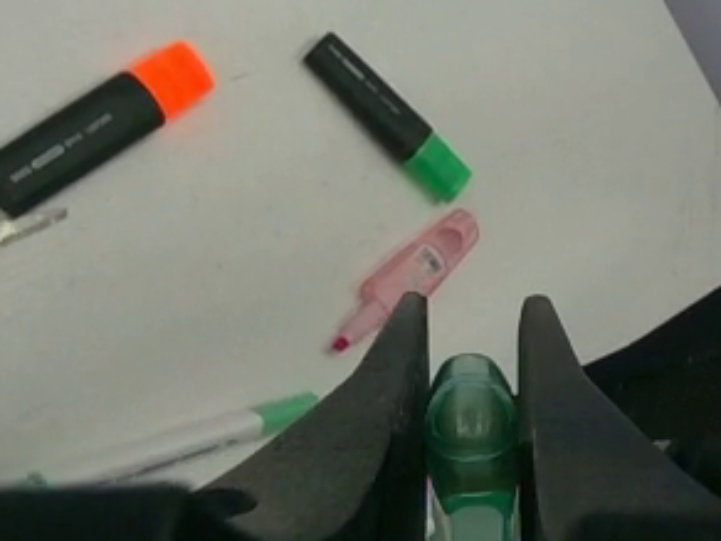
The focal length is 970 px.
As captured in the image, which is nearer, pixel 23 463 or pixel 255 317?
pixel 23 463

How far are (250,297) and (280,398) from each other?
0.045m

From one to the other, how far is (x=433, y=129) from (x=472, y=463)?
39.6cm

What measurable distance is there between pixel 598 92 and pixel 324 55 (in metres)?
0.228

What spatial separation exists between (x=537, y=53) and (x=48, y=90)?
1.023 ft

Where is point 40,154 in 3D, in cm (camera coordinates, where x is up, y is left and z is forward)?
(4.4, 11.8, 38.2)

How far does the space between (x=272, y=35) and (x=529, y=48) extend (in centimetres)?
19.1

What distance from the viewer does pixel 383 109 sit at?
1.601 feet

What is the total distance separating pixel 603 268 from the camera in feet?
1.886

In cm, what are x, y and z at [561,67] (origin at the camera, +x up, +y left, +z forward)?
(13.2, -13.1, 61.0)

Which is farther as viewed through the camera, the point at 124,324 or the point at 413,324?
the point at 124,324

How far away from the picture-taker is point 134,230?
40.9 centimetres

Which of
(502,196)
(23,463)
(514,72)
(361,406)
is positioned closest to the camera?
(361,406)

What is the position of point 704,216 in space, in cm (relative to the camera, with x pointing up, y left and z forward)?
(3.8, -24.5, 65.9)

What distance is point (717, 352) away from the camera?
5.86 inches

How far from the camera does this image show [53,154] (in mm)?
384

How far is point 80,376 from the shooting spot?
0.380m

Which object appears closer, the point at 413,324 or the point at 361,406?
the point at 361,406

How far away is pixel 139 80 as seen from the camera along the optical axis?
41.1cm

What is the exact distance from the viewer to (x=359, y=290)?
464mm

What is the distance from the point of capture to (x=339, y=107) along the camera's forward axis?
1.606 ft

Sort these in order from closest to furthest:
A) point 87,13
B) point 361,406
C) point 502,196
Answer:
point 361,406, point 87,13, point 502,196

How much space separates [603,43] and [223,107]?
12.35 inches
